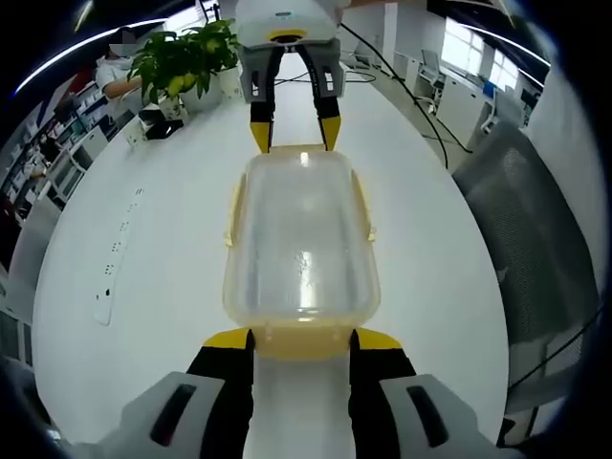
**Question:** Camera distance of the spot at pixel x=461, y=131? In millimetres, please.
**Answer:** I'd estimate 1587 mm.

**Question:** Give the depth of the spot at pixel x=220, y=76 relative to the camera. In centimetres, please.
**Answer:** Around 39.5 cm.

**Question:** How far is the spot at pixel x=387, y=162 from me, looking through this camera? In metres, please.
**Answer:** Roughly 0.303 m.

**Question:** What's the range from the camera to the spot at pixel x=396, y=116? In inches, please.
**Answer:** The spot at pixel x=396, y=116 sits about 16.0 in away.

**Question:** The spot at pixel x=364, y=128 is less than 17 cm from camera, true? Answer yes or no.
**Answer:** No

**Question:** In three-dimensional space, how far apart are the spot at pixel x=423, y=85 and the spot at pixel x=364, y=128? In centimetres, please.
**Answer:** Just about 317.9 cm.

